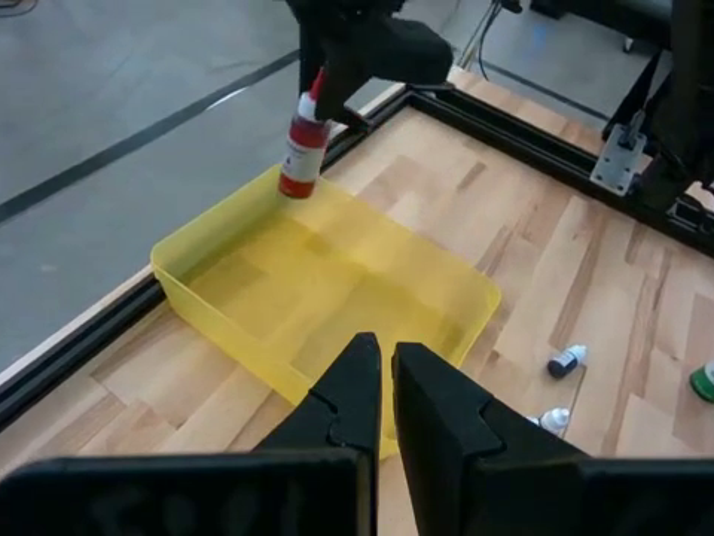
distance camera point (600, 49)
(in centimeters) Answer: 325.9 centimeters.
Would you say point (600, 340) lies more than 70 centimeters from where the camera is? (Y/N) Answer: N.
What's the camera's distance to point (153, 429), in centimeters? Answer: 36.1 centimeters.
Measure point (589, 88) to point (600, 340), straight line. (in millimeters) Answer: 2847 millimeters.
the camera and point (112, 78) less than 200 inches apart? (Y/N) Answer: Y.
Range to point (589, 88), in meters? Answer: 2.861 meters.
